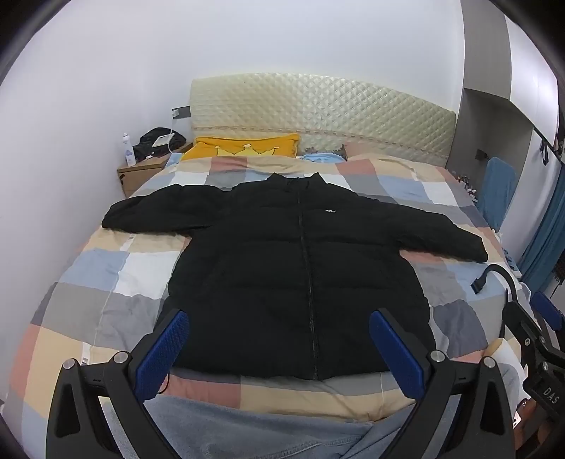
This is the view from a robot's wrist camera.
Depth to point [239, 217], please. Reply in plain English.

The range from the camera to point [239, 217] is 23.3 inches.

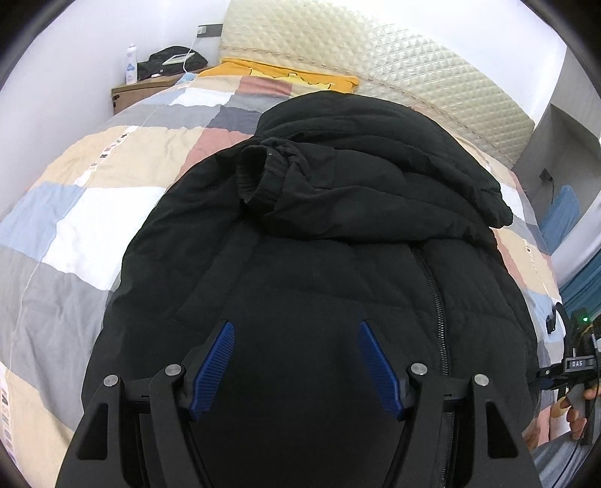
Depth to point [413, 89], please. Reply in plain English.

The range from the camera to point [413, 89] is 28.8 inches.

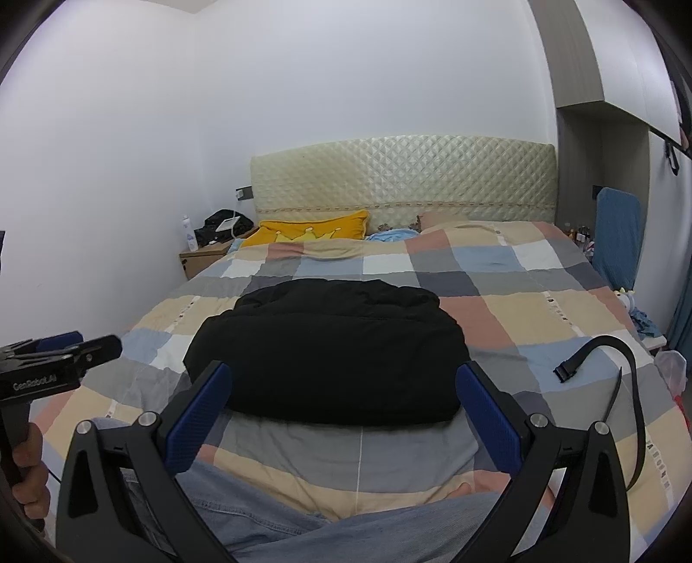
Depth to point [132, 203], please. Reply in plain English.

The range from the camera to point [132, 203] is 40.7 inches.

